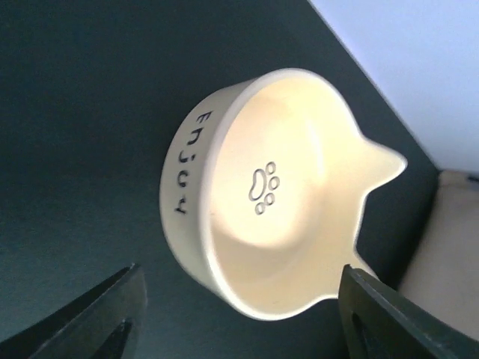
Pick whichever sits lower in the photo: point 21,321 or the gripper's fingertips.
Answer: point 21,321
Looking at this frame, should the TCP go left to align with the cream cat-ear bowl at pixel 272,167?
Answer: no
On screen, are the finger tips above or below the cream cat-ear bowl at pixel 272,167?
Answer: below
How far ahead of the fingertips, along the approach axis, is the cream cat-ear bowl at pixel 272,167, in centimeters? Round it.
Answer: about 9cm
